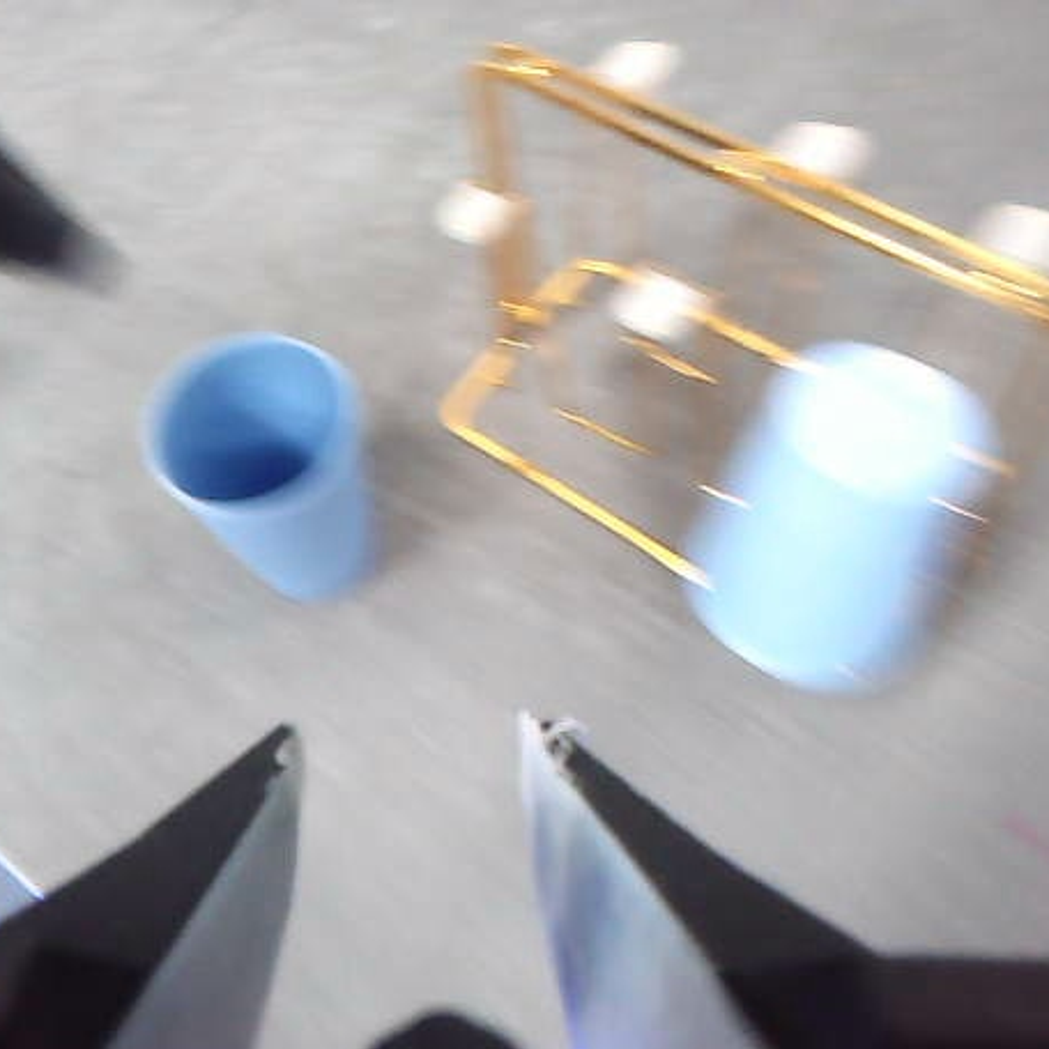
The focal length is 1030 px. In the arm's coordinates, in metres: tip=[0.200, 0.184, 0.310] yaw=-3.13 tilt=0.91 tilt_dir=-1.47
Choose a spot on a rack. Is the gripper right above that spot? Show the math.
Rack: at (599, 438)
Going straight down, the gripper lands at: (509, 1023)
Error right in the picture ≈ 0.051 m
Error up in the picture ≈ 0.258 m
Picture right, in the arm's axes = (cos(yaw), sin(yaw)) = (cos(-3.13), sin(-3.13)) = (-1.000, -0.012)
Picture up, in the arm's axes = (-sin(yaw), cos(yaw)) = (0.012, -1.000)
Move = error right × picture right + error up × picture up = 0.051 × (-1.000, -0.012) + 0.258 × (0.012, -1.000) = (-0.048, -0.259) m
Goal = tip + move = (0.200, 0.184) + (-0.048, -0.259) = (0.152, -0.075) m
Distance to move = √((-0.048)² + (-0.259)²) = 0.263 m
Lined up (within 0.02 m)? 0.263 ≥ 0.02, so no
